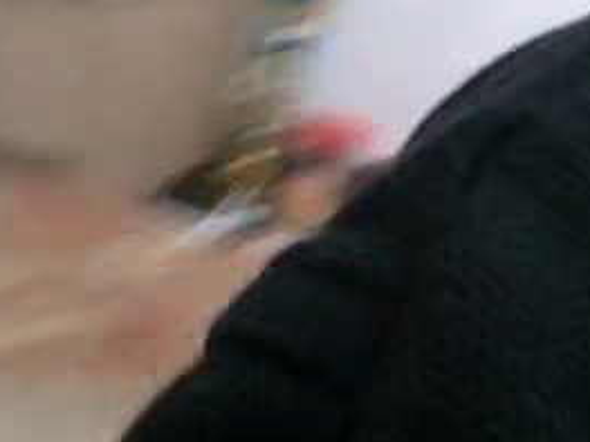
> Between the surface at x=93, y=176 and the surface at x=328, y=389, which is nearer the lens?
The surface at x=328, y=389
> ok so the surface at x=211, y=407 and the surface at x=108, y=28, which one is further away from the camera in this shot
The surface at x=108, y=28
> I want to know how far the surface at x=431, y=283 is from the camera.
About 6.0 centimeters
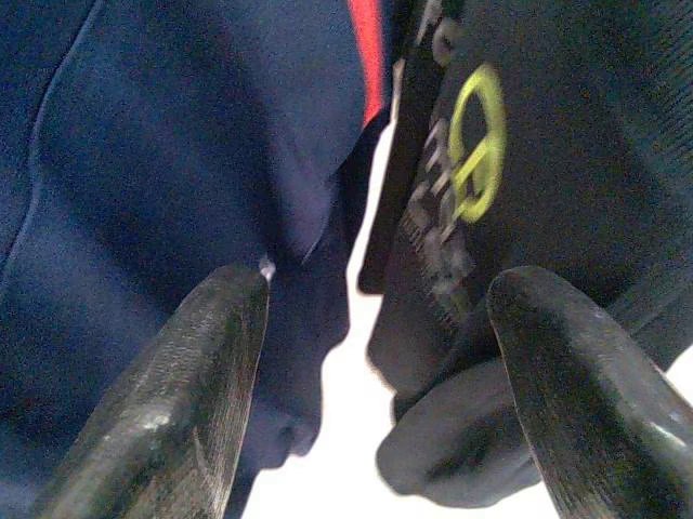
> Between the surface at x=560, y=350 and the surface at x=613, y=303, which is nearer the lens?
The surface at x=560, y=350
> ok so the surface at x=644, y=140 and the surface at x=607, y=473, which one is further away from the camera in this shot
The surface at x=644, y=140
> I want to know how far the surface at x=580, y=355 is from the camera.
About 6.6 centimeters
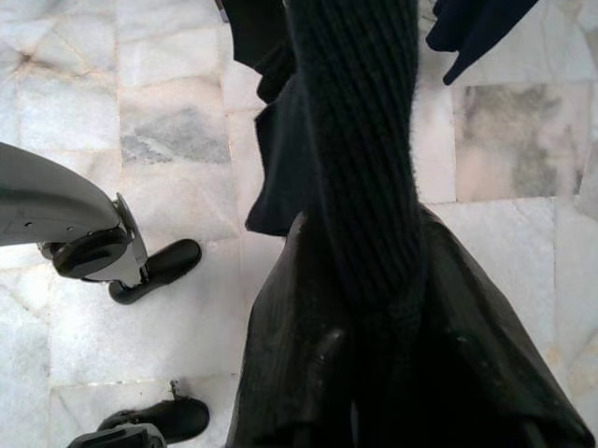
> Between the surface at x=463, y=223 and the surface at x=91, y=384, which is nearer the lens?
The surface at x=91, y=384
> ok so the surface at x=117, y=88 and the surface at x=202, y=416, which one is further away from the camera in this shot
The surface at x=117, y=88
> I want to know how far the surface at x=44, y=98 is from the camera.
About 88.8 centimeters
